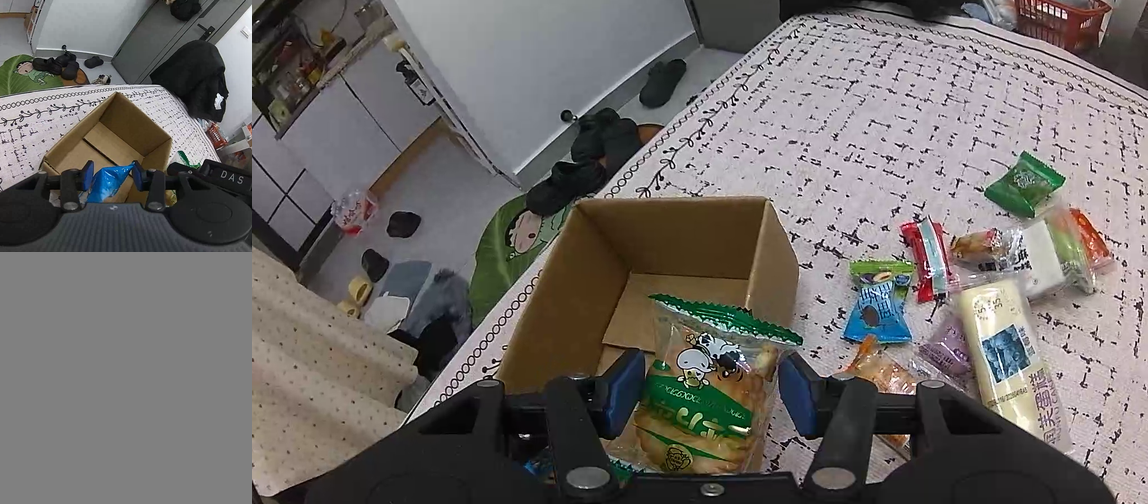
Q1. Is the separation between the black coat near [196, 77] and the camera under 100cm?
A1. yes

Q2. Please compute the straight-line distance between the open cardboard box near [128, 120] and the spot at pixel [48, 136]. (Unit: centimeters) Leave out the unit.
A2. 16.6

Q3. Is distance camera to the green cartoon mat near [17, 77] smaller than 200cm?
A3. yes

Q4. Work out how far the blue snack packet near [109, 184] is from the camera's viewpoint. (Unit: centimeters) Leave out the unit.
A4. 12.8

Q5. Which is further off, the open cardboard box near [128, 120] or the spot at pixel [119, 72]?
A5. spot at pixel [119, 72]

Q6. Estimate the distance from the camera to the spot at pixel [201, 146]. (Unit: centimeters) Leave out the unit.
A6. 57.6

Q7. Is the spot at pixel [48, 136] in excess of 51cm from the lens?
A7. no

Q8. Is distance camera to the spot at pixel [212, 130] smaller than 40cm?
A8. no

